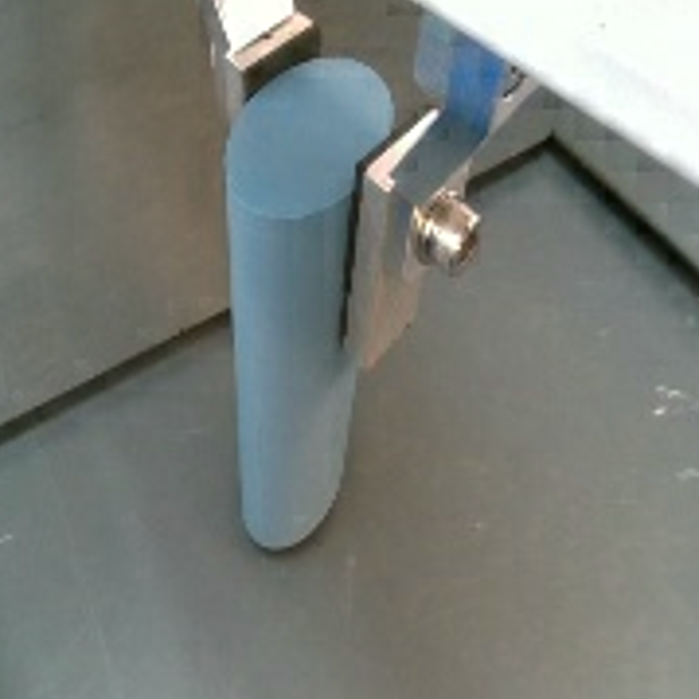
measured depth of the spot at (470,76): 111 mm
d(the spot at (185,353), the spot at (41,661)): 98 mm
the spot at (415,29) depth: 271 mm
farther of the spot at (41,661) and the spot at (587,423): the spot at (587,423)
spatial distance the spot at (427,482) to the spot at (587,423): 64 mm
